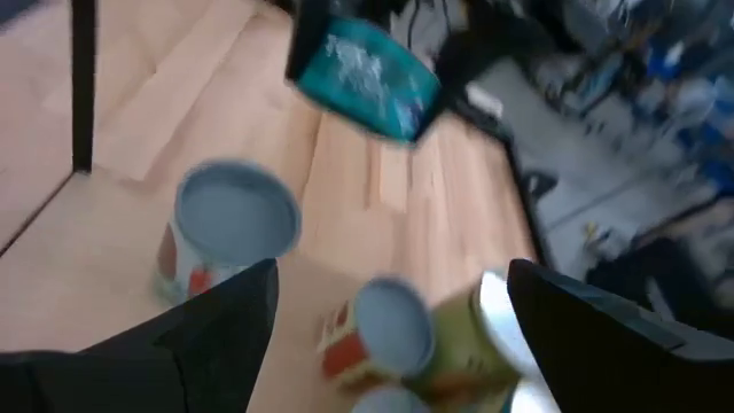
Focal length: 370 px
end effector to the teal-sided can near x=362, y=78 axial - 6.1 cm.
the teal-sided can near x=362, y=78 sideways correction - 1.1 cm left.
